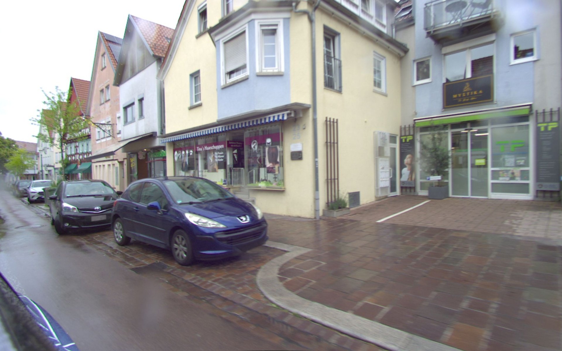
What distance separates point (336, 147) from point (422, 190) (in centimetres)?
556

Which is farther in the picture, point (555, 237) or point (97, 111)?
point (97, 111)

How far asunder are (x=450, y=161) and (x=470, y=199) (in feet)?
5.01

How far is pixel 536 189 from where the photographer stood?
975 cm

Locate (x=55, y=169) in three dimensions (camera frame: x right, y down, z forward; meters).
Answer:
(-35.65, -0.82, 46.98)

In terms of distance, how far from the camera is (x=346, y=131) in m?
9.74

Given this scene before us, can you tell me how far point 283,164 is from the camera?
9135 millimetres

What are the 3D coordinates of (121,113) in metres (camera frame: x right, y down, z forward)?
(-11.82, -4.50, 22.17)

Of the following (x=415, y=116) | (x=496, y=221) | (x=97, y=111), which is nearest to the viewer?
(x=496, y=221)

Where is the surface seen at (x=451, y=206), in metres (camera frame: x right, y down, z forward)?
(5.57, 0.99, 9.31)

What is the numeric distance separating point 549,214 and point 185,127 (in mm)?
13339

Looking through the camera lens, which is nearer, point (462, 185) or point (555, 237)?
point (555, 237)

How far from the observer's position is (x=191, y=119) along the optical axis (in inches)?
527

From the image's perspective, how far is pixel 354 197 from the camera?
9.36m

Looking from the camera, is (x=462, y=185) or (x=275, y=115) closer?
(x=275, y=115)

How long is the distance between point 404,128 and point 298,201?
6.66 m

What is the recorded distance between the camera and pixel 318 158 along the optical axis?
843cm

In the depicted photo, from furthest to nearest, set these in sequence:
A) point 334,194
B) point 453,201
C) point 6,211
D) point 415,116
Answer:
point 6,211 → point 415,116 → point 453,201 → point 334,194

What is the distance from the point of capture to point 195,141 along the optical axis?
13754mm

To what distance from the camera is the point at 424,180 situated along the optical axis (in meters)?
12.2

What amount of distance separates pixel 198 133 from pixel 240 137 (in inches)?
79.8

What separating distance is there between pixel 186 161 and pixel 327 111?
763 centimetres

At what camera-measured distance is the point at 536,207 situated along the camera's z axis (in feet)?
28.0
